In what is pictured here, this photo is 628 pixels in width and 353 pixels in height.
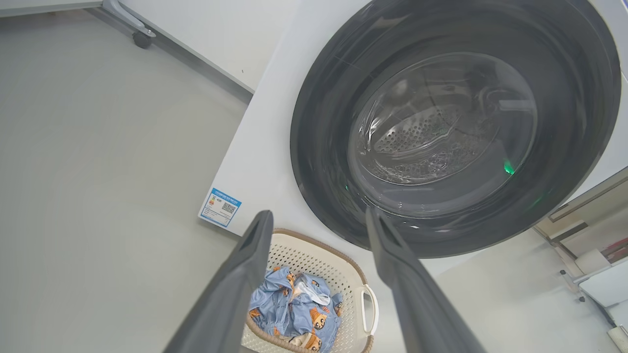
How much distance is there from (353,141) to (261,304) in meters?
0.363

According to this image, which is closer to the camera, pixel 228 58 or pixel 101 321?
pixel 101 321

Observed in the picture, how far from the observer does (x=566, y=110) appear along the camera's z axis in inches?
12.94

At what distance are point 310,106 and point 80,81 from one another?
68.8 cm

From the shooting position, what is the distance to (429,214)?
19.22 inches

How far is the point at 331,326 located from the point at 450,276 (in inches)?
33.69

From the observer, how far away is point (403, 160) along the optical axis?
18.52 inches

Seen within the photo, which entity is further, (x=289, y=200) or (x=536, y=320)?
(x=536, y=320)

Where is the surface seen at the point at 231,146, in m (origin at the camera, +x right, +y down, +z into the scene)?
(-0.145, -0.074, 0.426)

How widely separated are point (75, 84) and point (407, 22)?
0.801 metres

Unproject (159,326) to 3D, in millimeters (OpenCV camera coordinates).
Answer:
(-268, 243, 409)

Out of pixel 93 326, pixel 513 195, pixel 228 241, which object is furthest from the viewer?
pixel 228 241

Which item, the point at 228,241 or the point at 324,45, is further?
the point at 228,241

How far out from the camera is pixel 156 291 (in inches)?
17.29

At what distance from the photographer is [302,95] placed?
13.40 inches

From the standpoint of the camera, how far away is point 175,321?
42.7 cm

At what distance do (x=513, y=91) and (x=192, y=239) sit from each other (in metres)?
0.661

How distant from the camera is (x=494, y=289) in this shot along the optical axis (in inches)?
51.45

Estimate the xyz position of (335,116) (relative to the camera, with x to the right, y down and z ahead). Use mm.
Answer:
(34, -108, 367)

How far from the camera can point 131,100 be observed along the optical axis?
0.684 metres

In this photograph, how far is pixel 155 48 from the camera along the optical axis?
0.908 metres

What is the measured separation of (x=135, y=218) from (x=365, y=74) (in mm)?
526

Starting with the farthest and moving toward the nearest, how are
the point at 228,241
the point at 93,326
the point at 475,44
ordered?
1. the point at 228,241
2. the point at 93,326
3. the point at 475,44
